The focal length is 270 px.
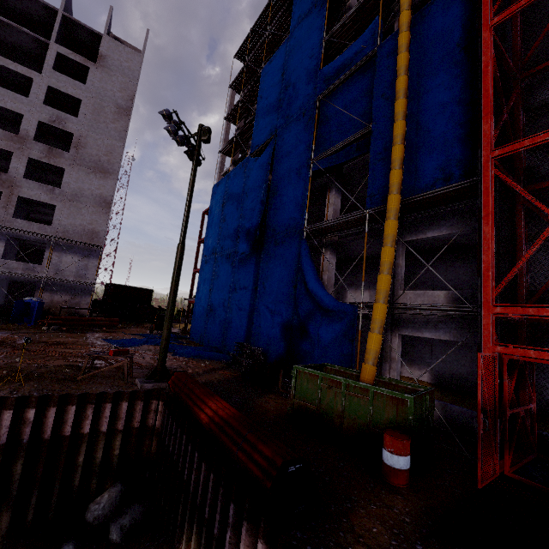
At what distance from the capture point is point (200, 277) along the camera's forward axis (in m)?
27.3

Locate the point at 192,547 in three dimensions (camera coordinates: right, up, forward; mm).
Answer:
(-1824, -6085, 6113)

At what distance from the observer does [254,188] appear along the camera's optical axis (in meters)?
20.2

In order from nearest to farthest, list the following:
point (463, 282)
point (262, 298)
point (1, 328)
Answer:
1. point (463, 282)
2. point (262, 298)
3. point (1, 328)

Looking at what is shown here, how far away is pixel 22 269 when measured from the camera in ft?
85.5

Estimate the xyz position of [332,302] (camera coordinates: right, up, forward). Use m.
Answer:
(2.46, -1.19, 11.68)

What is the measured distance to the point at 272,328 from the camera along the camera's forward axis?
51.3 feet

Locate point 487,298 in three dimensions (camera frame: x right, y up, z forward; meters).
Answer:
(5.13, -0.59, 6.61)

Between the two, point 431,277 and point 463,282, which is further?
point 431,277

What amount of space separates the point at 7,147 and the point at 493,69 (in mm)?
36877

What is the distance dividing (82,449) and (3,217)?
2757cm

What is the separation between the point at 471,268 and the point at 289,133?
13177mm

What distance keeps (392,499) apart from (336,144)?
14.0 m

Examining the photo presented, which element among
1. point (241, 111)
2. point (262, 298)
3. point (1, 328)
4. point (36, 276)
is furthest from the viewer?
point (241, 111)

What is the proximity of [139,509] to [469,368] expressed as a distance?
14.0 meters

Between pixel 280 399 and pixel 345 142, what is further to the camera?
pixel 345 142

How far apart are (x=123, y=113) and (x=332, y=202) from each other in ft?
98.0

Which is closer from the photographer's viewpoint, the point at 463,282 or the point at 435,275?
the point at 463,282

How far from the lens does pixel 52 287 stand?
2723 centimetres

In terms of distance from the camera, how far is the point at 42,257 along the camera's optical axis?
36.2m

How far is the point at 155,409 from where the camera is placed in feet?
33.1

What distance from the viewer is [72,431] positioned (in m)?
8.73

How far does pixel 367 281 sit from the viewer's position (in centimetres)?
1798
